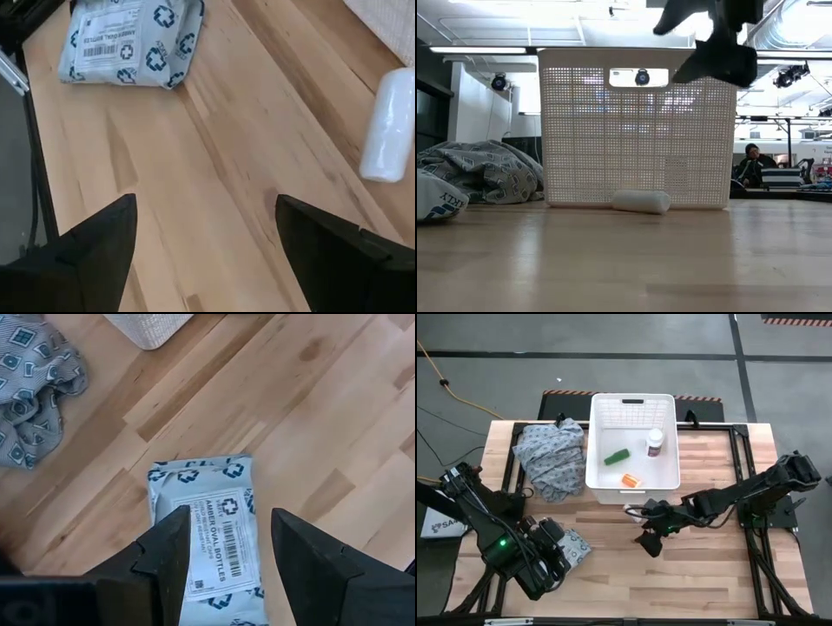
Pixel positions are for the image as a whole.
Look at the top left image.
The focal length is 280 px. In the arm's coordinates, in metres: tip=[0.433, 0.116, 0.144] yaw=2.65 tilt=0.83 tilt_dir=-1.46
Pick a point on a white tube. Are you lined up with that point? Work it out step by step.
White tube: at (391, 125)
Where the gripper would land if lowered vertically: (291, 224)
Gap right in the picture ≈ 0.077 m
Gap up in the picture ≈ 0.064 m
Picture right, in the arm's axes = (cos(yaw), sin(yaw)) = (cos(2.65), sin(2.65)) = (-0.882, 0.472)
Picture up, in the arm's axes = (-sin(yaw), cos(yaw)) = (-0.472, -0.882)
Move = gap right × picture right + gap up × picture up = 0.077 × (-0.882, 0.472) + 0.064 × (-0.472, -0.882) = (-0.098, -0.020) m
Goal = tip + move = (0.433, 0.116) + (-0.098, -0.020) = (0.335, 0.096) m
Length of the move = √((-0.098)² + (-0.020)²) = 0.100 m
Lined up (within 0.02 m)? 0.100 ≥ 0.02, so no
